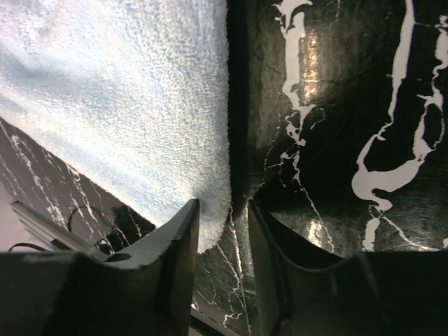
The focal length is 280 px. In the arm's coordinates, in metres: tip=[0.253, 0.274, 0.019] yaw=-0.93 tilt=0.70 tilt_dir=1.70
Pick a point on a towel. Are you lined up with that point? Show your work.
Towel: at (115, 84)
Spot straight below the gripper: (229, 201)
Offset right in the image ≈ -0.073 m
Offset up in the image ≈ 0.057 m
Image right, in the arm's axes = (cos(yaw), sin(yaw)) = (cos(-0.93), sin(-0.93)) = (0.598, -0.802)
Image up, in the arm's axes = (-sin(yaw), cos(yaw)) = (0.802, 0.598)
Move = offset right × image right + offset up × image up = -0.073 × (0.598, -0.802) + 0.057 × (0.802, 0.598) = (0.002, 0.093) m
New position = tip + move = (0.253, 0.274) + (0.002, 0.093) = (0.255, 0.367) m
Length of the move = √(0.002² + 0.093²) = 0.093 m
Lined up (within 0.02 m)? 0.093 ≥ 0.02, so no
